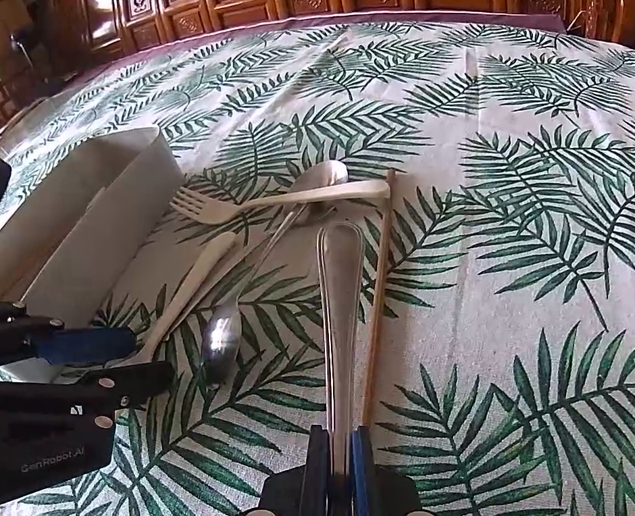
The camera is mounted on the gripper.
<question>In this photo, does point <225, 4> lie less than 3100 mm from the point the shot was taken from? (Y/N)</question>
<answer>Y.</answer>
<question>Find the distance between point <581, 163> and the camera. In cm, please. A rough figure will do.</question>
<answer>26 cm.</answer>
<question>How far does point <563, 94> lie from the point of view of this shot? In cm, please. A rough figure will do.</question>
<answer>34 cm.</answer>
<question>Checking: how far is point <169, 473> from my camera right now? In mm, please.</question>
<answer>164 mm.</answer>
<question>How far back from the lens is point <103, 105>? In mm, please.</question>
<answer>603 mm.</answer>
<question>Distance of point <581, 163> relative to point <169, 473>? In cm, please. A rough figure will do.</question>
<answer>33 cm.</answer>
